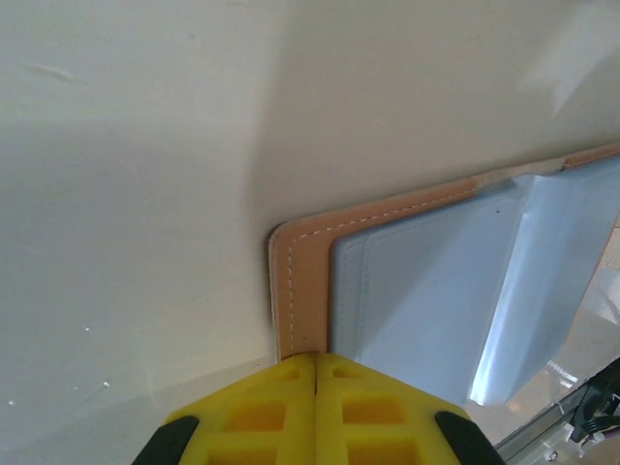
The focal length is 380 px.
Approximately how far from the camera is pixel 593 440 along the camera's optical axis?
36.6 centimetres

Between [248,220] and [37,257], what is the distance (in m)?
0.033

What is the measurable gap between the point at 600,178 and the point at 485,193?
0.178 feet

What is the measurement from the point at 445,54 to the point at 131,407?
0.097m

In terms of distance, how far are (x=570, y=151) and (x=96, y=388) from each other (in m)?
0.150

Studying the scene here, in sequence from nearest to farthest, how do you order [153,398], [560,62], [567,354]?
[153,398]
[560,62]
[567,354]

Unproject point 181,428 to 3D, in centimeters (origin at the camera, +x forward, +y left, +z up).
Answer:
(6.1, 2.1, -3.2)

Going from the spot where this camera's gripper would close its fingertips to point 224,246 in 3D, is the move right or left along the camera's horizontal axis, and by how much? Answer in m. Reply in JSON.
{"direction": "left", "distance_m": 0.018}

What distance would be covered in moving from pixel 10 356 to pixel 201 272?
0.103 ft

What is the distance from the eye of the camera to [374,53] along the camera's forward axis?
72mm

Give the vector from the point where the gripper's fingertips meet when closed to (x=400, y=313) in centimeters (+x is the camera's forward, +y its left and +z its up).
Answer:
(0.6, -2.2, 1.4)

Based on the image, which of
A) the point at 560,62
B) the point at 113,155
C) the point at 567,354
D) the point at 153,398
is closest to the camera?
the point at 113,155

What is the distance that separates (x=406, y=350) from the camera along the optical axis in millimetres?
108

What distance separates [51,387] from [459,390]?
0.131 meters

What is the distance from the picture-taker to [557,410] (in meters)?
0.271

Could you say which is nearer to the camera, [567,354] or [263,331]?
[263,331]

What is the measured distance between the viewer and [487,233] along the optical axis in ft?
0.356

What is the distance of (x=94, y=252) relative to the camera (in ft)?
0.194

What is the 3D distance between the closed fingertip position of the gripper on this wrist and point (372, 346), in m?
0.017

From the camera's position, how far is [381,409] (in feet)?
0.237

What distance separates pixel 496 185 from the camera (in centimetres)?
10.6

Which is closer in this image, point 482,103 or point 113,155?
point 113,155

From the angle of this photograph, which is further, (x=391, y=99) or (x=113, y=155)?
(x=391, y=99)

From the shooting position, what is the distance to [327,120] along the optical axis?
72 mm

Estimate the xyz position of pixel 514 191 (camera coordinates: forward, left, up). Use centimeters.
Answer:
(10.9, -5.9, 1.2)

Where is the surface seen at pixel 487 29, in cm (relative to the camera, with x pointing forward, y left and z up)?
(8.5, -4.0, 4.5)

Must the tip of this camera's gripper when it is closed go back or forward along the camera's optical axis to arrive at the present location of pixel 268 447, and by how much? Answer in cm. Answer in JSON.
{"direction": "back", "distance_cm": 3.4}
